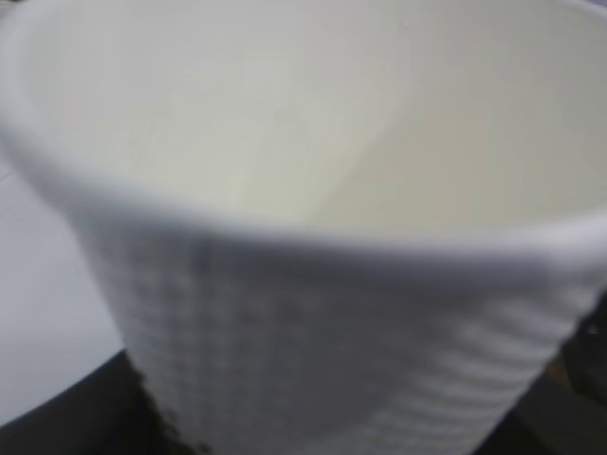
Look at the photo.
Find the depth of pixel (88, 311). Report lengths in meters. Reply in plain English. The camera's distance to pixel (88, 311) comes out to 0.438 m.
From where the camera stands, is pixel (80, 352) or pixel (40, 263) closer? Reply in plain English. Comparing pixel (80, 352) and pixel (40, 263), the smaller distance from the camera belongs to pixel (80, 352).
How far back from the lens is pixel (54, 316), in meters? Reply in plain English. Pixel (54, 316) appears at a camera distance of 0.433 m.
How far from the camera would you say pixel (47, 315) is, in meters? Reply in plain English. From the lens, pixel (47, 315) is about 0.434 m away.
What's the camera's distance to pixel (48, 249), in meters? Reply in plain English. The camera's distance to pixel (48, 249) comes out to 0.508 m.
